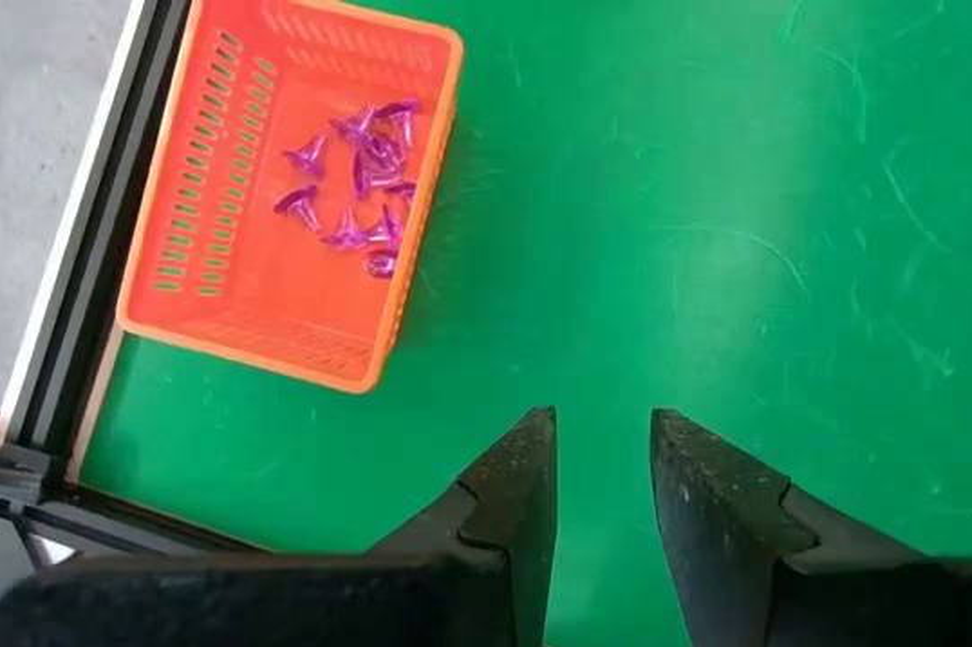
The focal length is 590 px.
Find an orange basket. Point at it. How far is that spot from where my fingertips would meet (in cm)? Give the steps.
Where the fingertips would meet: at (606, 434), depth ≈ 11.0 cm
Orange basket: at (241, 290), depth ≈ 29.1 cm
Ahead = object depth - fingertip depth = 29.1 - 11.0 = 18.1 cm
Right of the fingertips ≈ -16.6 cm
Down from the fingertips ≈ -4.0 cm
Straight-line distance = √(ahead² + right² + down²) = √(18.1² + (-16.6)² + (-4.0)²) = 24.9 cm
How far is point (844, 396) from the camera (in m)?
0.290
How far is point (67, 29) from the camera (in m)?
1.124
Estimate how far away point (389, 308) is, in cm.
23.7
